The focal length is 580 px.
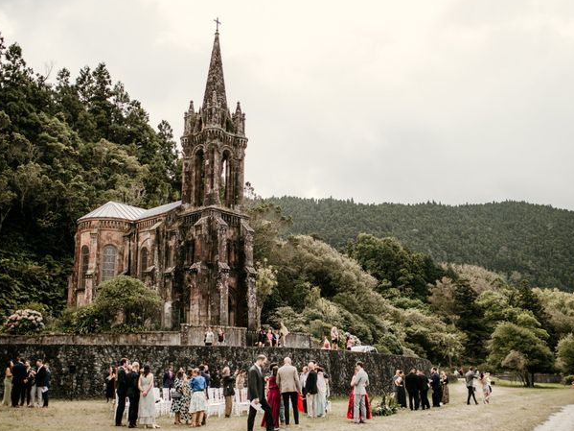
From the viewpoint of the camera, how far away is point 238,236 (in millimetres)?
45377

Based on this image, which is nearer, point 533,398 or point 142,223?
point 533,398

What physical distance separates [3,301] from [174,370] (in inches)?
1081

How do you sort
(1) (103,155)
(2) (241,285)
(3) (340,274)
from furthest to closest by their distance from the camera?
(1) (103,155), (3) (340,274), (2) (241,285)

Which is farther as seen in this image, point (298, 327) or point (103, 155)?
point (103, 155)

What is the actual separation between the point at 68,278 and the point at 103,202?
12.9m

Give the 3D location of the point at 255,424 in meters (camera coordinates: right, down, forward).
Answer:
(-0.94, 6.25, 17.21)

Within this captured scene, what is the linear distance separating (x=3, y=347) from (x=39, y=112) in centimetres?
5272

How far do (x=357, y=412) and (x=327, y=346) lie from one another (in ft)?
51.9

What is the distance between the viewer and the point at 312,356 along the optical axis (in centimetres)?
2976

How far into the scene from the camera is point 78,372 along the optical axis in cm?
2297

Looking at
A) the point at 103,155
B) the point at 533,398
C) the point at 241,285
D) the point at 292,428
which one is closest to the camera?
the point at 292,428

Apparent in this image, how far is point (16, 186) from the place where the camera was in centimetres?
5502

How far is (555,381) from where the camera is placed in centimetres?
7229

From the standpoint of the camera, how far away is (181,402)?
17837mm

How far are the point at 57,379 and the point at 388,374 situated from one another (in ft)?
65.5

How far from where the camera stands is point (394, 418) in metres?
19.4

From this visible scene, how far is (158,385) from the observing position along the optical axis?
24085 mm

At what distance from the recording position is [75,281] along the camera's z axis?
4897 cm

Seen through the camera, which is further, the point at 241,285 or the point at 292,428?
the point at 241,285

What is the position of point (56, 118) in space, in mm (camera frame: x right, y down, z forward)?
(-26536, -11119, 66689)

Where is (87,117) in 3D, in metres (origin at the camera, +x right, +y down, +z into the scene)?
(-27.43, -13.45, 79.84)

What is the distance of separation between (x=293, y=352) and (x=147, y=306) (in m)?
13.7
